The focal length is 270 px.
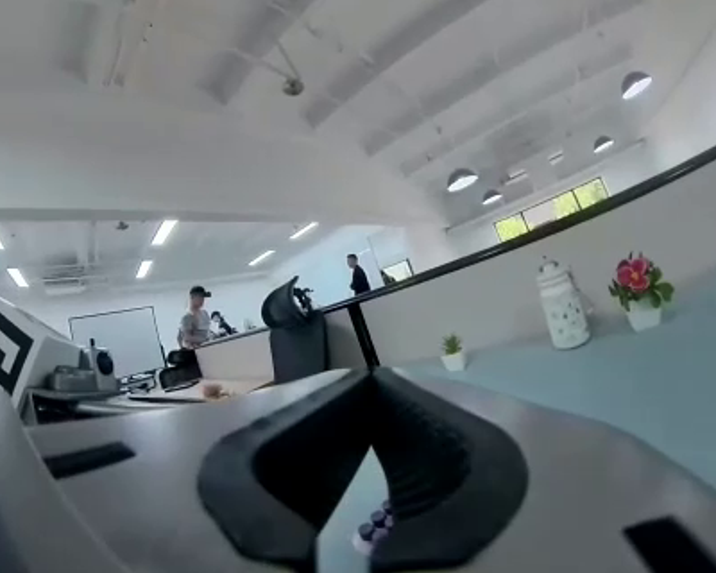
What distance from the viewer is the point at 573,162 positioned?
4.161m

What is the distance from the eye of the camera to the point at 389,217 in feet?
14.813

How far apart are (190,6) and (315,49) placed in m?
1.357

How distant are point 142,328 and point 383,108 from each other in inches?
184.38

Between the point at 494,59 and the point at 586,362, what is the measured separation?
172.94 inches

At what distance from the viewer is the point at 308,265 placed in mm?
5865

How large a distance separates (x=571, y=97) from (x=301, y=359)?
6.028 metres

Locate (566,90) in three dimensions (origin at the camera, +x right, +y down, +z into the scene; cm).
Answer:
(364.4, -324.1, 309.2)

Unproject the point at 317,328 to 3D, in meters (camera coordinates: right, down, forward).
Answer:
(-0.133, 0.141, 0.909)

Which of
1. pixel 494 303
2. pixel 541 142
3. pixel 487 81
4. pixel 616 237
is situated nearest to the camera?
pixel 616 237

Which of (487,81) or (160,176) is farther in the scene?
(487,81)

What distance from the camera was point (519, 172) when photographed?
4753mm

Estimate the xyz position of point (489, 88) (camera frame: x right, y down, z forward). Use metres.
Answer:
(2.046, -2.999, 3.165)

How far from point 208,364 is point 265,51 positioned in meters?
2.639

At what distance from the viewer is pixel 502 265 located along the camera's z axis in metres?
0.649

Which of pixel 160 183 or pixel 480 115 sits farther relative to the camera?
pixel 480 115

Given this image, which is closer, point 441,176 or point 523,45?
point 523,45

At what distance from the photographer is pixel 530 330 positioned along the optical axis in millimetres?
628

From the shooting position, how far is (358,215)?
13.087 ft

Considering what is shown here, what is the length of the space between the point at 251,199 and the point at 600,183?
6.240 meters

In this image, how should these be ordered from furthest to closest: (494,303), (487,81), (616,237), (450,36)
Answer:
(487,81) → (450,36) → (494,303) → (616,237)

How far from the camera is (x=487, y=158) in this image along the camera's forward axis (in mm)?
4982

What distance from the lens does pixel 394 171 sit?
4974 millimetres
